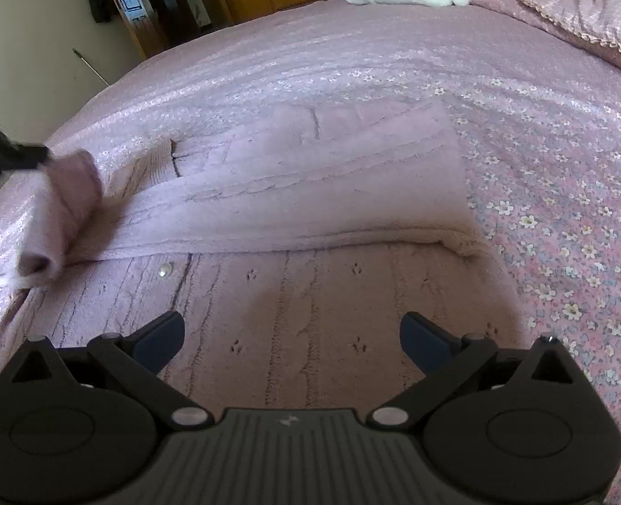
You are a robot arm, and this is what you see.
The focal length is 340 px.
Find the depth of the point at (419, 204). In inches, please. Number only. 8.9
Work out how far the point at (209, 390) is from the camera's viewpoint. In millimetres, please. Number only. 176
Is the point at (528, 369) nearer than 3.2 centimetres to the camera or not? No
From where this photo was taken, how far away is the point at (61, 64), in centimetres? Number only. 169.7
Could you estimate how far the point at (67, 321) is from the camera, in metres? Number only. 0.244
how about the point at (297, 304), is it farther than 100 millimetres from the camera Yes
